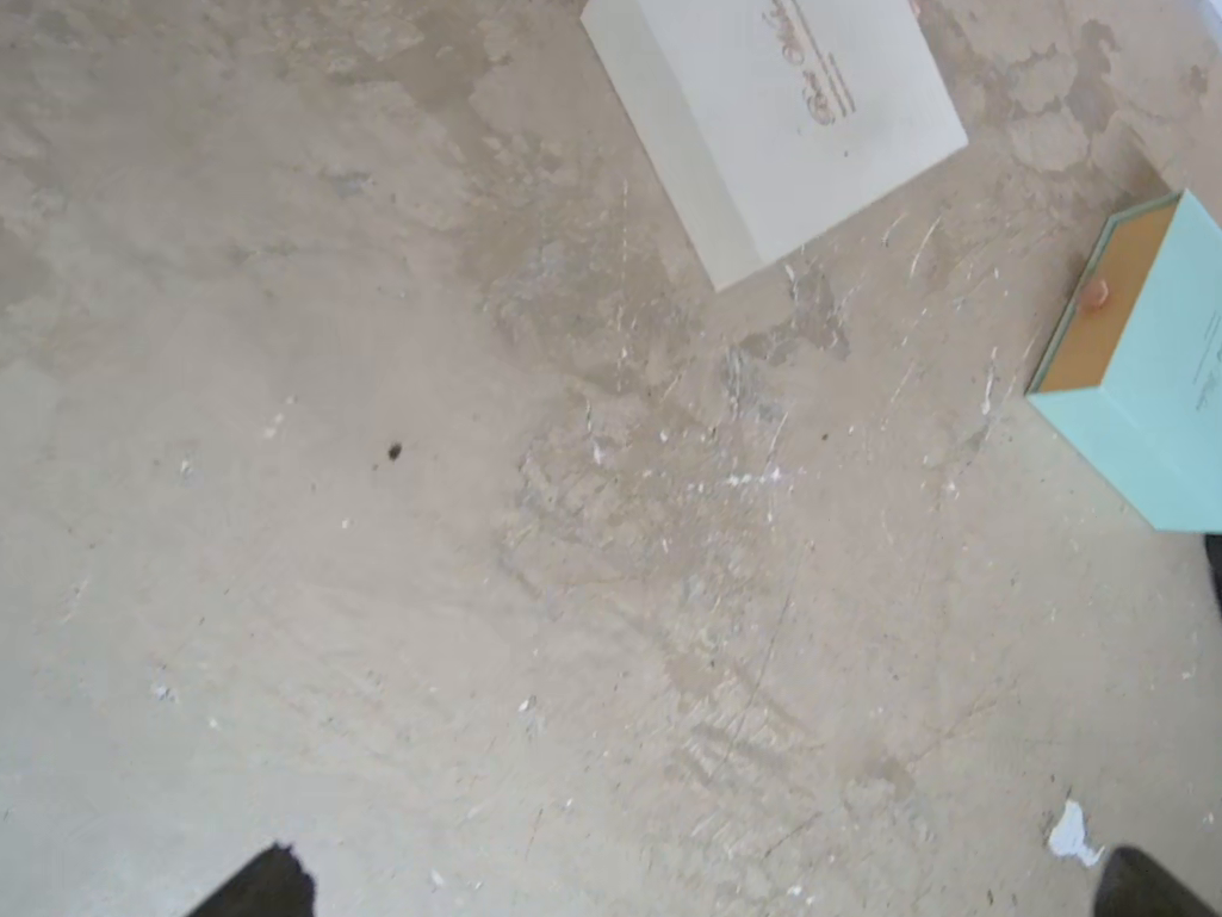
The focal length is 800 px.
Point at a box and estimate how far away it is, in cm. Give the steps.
Position in the image: (746, 16)
Opposite edges: (638, 133), (911, 10)
Span in pixels = sqrt((911 - 638)**2 + (133 - 10)**2) = 299 px
True span ~ 9.7 cm
Distance from the camera = focal length * true span / span in pixels = 800 * 9.7 / 299 = 26.0 cm
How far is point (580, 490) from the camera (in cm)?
24.7
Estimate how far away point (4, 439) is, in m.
0.19
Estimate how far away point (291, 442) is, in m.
0.22
